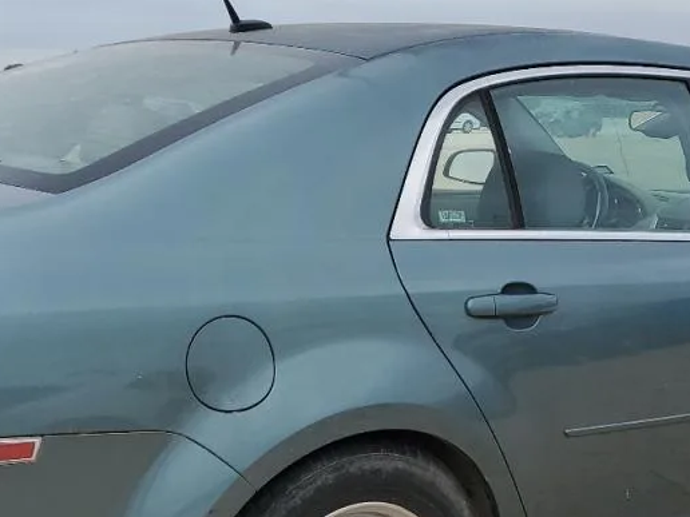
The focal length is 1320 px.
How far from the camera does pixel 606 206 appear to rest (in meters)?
3.13

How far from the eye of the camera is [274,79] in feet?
9.20

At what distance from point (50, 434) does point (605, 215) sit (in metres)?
1.52

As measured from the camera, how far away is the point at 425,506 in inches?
102

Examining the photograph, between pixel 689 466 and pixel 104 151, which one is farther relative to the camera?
pixel 689 466

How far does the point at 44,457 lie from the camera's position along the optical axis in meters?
2.10

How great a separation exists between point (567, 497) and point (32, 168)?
4.37 feet

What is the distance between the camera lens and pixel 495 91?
2.97 m

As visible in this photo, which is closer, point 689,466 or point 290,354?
point 290,354

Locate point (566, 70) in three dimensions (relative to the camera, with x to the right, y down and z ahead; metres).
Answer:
(0.51, -0.43, 3.14)

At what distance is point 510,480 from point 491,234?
20.4 inches

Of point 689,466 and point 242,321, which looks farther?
point 689,466

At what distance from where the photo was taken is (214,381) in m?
2.27

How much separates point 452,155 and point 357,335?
525mm

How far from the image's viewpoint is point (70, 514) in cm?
214

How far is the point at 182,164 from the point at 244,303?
0.97 feet

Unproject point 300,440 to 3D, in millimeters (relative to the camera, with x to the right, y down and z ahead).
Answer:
(-80, 325, 2345)

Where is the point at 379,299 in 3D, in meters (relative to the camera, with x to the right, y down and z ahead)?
(0.06, 0.08, 2.54)

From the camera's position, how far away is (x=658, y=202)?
3.25 m

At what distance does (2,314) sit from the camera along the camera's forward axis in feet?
6.91

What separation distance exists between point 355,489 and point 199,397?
0.39 m
